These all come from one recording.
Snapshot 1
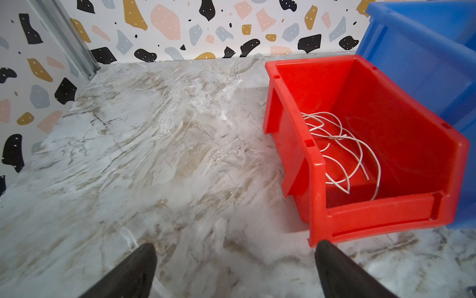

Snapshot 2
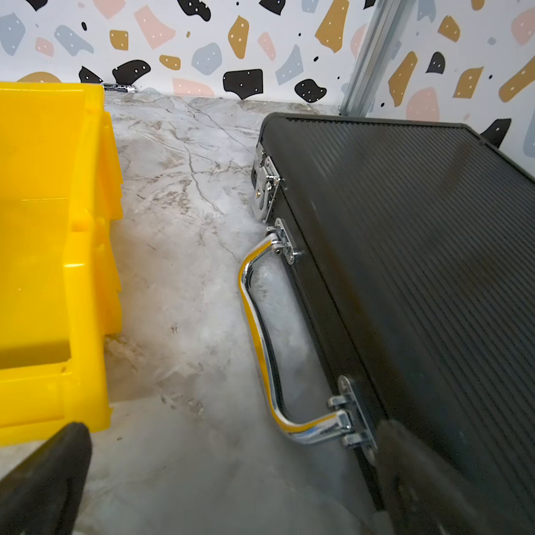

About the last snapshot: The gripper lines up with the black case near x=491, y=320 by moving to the right.
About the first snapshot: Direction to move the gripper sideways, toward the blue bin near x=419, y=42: right.
